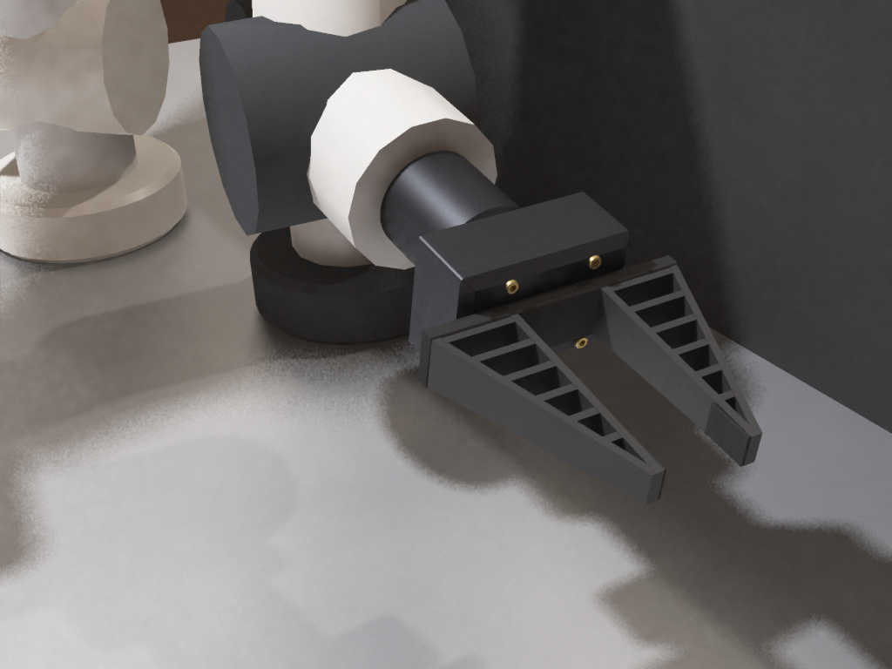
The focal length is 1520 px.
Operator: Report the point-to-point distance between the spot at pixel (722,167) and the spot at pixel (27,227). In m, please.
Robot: Approximately 0.396 m
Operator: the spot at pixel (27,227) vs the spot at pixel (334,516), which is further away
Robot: The spot at pixel (27,227)
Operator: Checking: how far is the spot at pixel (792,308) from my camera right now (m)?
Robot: Approximately 0.713 m
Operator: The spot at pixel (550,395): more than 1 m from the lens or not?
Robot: No
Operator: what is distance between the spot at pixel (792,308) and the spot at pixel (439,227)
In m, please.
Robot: Approximately 0.244 m
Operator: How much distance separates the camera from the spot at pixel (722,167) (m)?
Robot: Approximately 0.724 m
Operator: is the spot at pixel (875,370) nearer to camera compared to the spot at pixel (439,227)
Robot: No
